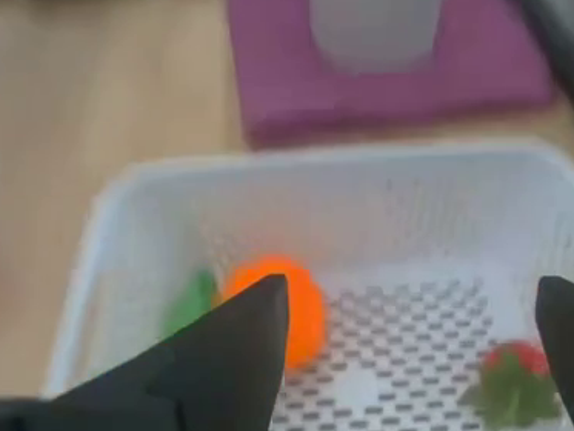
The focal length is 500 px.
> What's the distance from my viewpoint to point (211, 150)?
34.1 centimeters
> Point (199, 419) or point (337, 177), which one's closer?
point (199, 419)
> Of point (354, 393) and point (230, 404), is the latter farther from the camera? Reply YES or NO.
NO
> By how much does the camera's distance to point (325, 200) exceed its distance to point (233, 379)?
16.0 centimeters
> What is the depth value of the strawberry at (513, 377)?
21.6 centimeters
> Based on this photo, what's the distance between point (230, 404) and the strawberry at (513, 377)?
18.1 centimeters
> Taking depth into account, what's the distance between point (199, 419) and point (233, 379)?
1.3 centimeters
